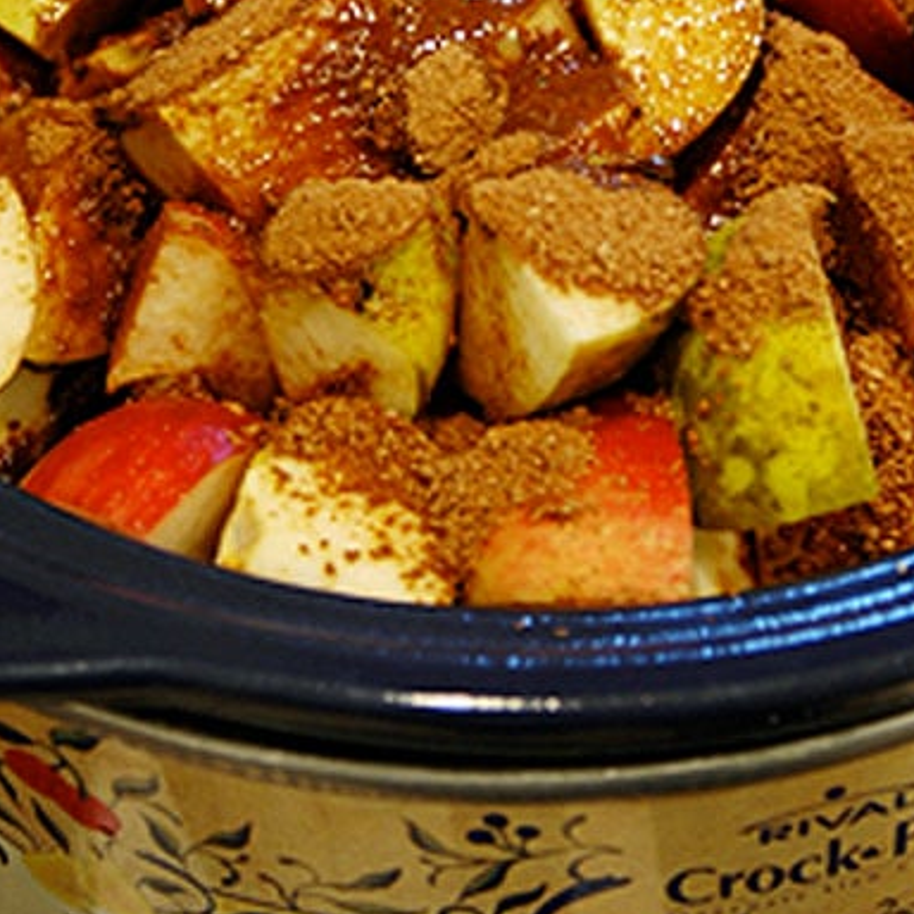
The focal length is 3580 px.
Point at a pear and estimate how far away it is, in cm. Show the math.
Location: (769, 377)
Endpoints: (762, 196), (774, 527)
Size in the image = √((774 − 762)² + (527 − 196)²) = 331 px
Physical size ≈ 5.3 cm
Depth = focal length × physical size / size in the image = 3580 × 5.3 / 331 = 57.3 cm
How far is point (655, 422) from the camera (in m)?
0.577
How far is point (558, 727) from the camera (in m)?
0.500
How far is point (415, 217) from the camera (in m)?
0.580
